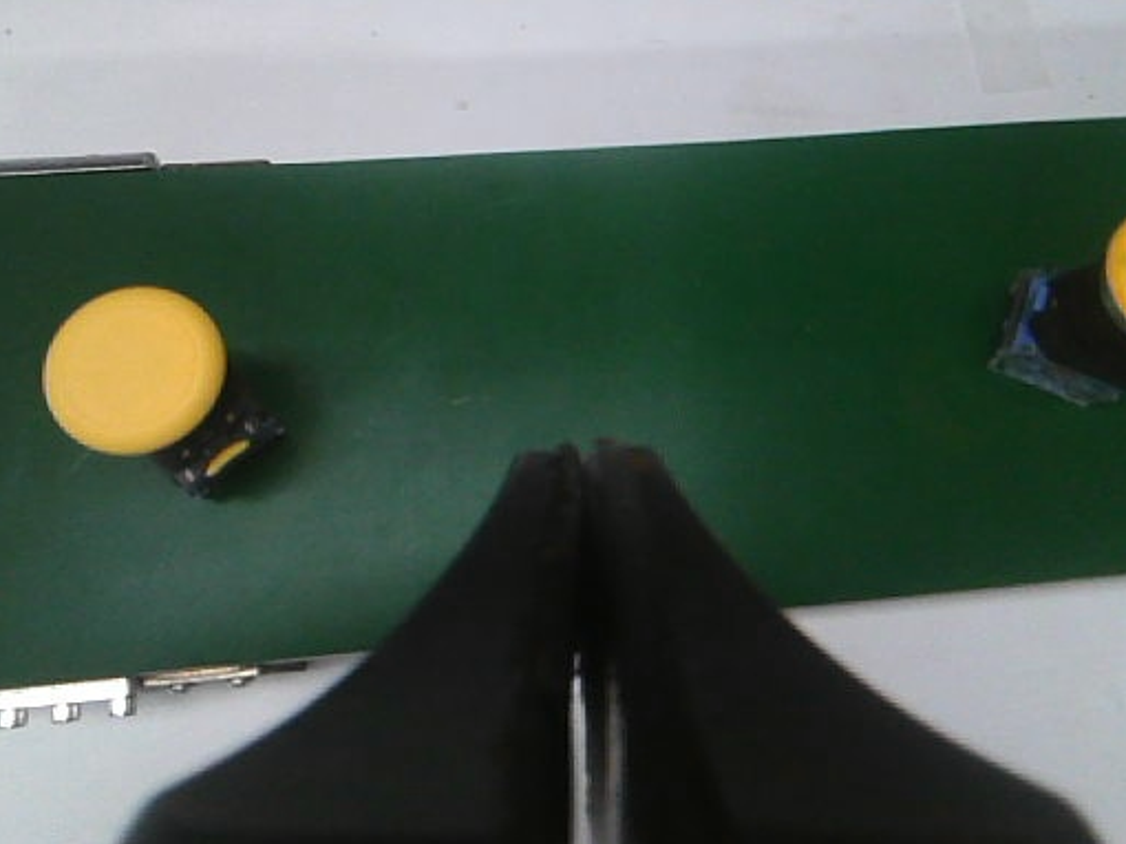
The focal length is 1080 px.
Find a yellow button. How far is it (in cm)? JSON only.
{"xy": [135, 365], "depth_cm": 25.9}
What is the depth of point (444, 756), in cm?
6.3
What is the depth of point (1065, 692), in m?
0.37
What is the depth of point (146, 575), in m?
0.30
